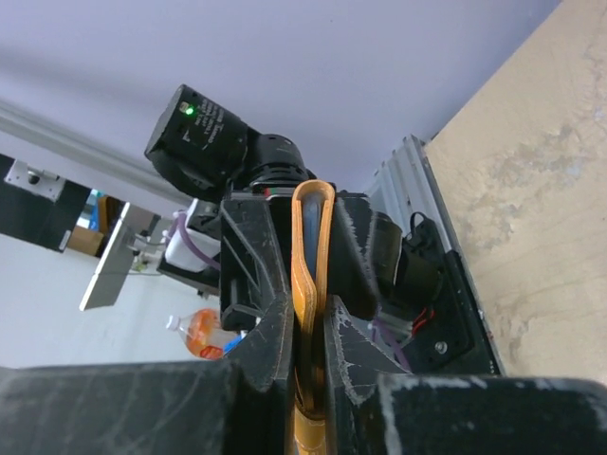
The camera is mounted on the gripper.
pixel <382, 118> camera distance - 0.674 m
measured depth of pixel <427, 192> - 0.597 m
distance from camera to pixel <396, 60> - 0.603 m
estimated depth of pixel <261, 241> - 0.195 m
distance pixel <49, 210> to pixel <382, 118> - 0.957 m
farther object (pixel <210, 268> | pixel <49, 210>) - pixel <49, 210>
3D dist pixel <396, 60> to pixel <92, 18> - 0.427 m
